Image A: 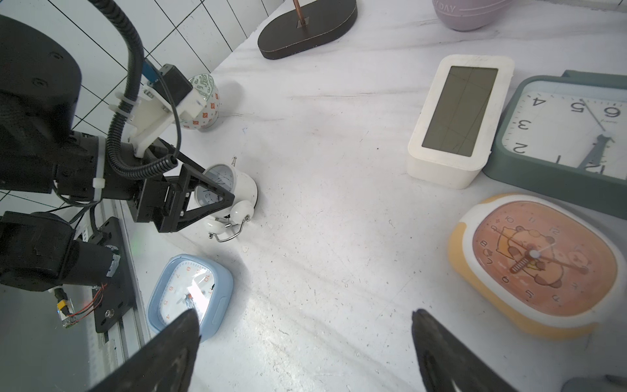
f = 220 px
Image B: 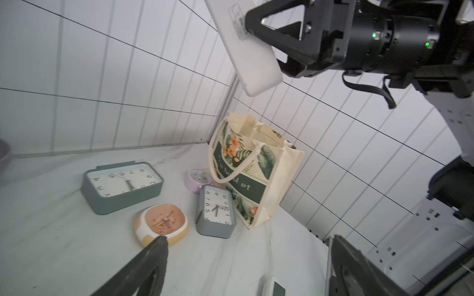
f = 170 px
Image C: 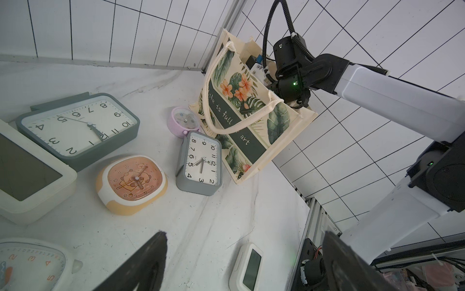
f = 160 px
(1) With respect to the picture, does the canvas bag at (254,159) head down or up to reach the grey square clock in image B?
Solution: Down
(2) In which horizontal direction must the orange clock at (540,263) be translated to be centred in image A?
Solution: Left
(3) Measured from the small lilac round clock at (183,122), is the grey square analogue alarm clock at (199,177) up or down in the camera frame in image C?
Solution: Down
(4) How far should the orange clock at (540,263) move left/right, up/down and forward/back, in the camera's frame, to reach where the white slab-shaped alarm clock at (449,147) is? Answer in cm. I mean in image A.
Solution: Left by 4.0 centimetres, up by 9.7 centimetres, forward by 5.1 centimetres
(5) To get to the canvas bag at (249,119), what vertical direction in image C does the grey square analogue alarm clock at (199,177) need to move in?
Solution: Up
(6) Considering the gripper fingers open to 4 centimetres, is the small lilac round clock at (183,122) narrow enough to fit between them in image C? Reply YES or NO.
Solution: NO
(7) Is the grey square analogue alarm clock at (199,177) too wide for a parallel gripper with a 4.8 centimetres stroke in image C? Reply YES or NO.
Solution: YES
